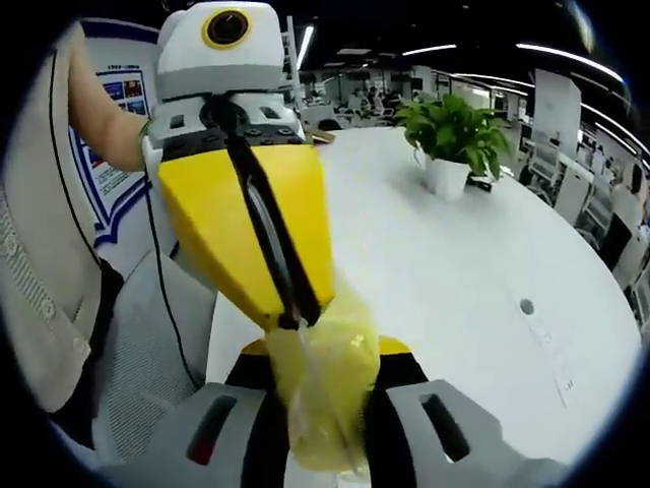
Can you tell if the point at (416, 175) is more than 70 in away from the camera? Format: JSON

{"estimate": false}

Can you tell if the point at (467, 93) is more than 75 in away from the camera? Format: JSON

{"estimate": true}

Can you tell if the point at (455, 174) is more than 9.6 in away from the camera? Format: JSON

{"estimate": true}

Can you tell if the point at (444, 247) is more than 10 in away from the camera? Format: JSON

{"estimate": true}

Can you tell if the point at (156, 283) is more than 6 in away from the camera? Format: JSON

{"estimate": true}

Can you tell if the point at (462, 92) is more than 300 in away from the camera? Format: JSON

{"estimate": false}

